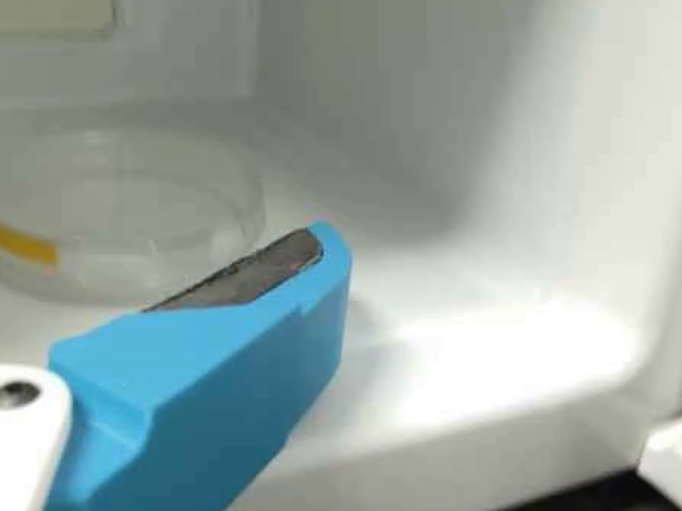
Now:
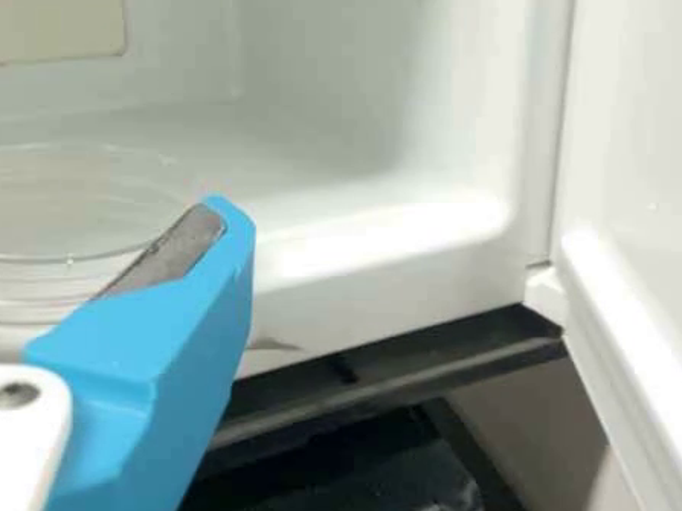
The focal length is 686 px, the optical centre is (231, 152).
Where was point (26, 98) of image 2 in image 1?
out of view
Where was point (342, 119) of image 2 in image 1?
[381, 150]
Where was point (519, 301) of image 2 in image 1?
[633, 467]
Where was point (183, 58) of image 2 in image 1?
[183, 46]
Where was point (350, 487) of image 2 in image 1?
out of view
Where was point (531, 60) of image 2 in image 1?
out of view
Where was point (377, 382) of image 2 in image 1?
out of view
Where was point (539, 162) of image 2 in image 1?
out of view
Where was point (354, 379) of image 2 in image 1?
out of view
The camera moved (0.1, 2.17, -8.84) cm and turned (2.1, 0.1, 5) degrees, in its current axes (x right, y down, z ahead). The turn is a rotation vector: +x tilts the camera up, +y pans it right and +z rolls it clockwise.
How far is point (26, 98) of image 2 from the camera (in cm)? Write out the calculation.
Same point in image 1: out of view, so can't triangulate
Depth by eye ≈ 44.2 cm
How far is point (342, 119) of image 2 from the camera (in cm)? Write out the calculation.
Same point in image 1: (381, 150)
Lens distortion: small
With the camera's turn undone = (381, 150) rotated by (-2.1, -0.1, -5) degrees = (380, 162)
Parallax in y = 162 - 119 = 43 px
Pixels from centre = 162 - 152 = 10 px
Depth = (focal length × move down - pixels from centre × move ahead) / parallax = (686 × 2.17 - 10 × (-8.84)) / 43 = (1488.62 - (-88.4)) / 43 = 1577.02 / 43 = 36.7 cm
